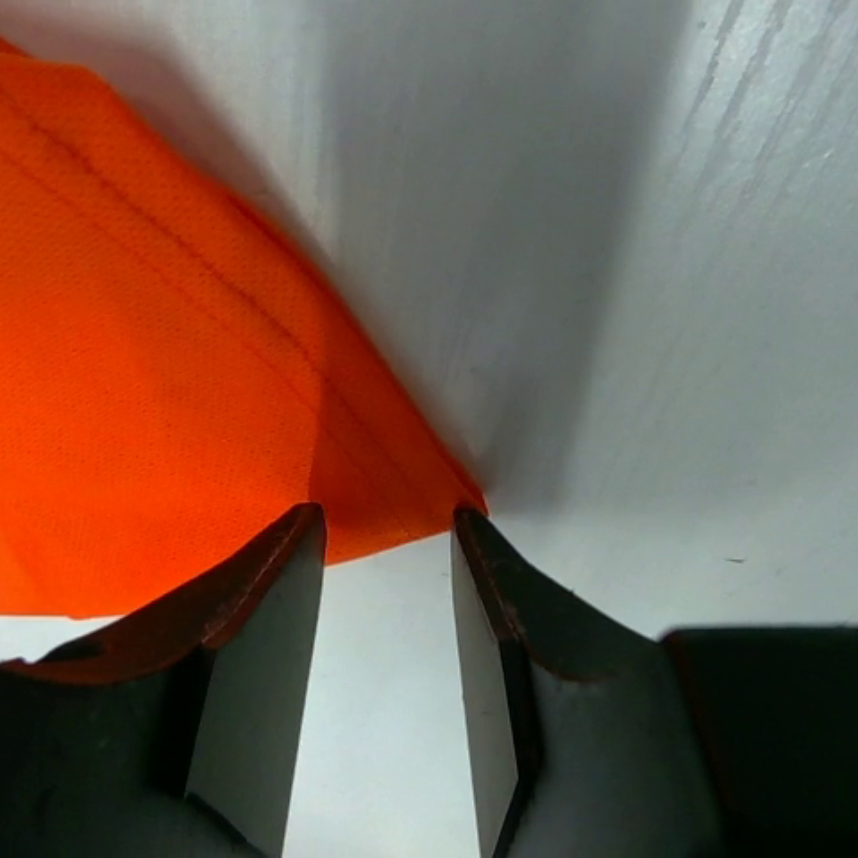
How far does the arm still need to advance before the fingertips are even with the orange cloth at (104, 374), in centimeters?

1.7 centimeters

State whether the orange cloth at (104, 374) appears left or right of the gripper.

left

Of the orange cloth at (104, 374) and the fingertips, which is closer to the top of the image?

the orange cloth at (104, 374)

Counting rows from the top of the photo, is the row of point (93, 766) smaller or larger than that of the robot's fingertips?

larger

